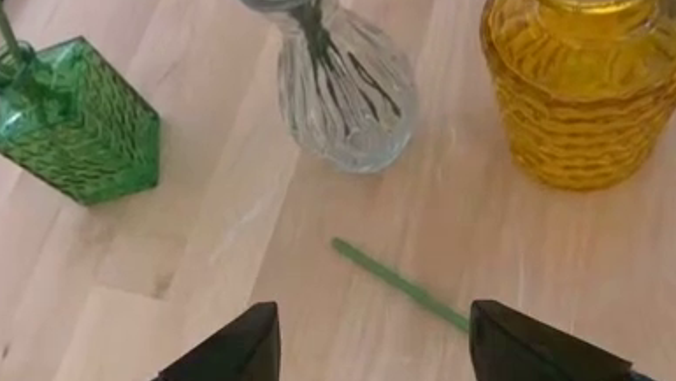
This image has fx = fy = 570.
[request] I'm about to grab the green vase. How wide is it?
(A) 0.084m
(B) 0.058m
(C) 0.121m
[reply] A
